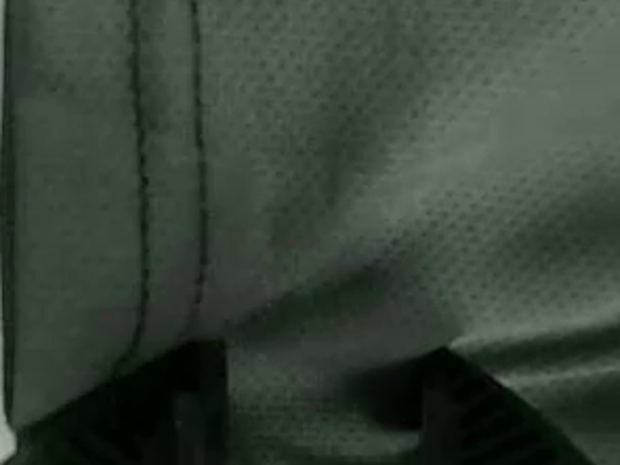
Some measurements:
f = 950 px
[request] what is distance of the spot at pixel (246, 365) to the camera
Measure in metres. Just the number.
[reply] 0.131
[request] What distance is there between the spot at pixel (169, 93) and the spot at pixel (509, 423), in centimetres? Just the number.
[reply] 5.7
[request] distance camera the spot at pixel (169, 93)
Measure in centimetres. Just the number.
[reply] 11.8
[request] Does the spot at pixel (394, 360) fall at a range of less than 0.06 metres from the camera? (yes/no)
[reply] no
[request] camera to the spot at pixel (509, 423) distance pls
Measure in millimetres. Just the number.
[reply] 116
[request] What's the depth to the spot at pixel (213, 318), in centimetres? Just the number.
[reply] 12.6
